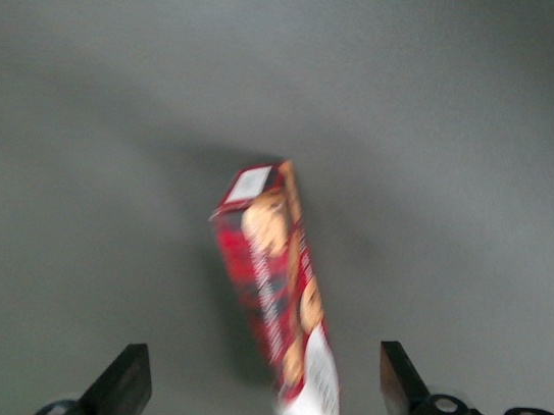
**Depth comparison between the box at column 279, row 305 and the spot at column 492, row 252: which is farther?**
The spot at column 492, row 252.

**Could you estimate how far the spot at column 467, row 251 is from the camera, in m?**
0.323 m.

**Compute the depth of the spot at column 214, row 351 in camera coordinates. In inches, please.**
14.7 in.

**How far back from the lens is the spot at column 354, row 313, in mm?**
351 mm.

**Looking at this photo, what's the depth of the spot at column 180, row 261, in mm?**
341 mm.

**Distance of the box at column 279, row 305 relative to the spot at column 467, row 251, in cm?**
17.6 cm.

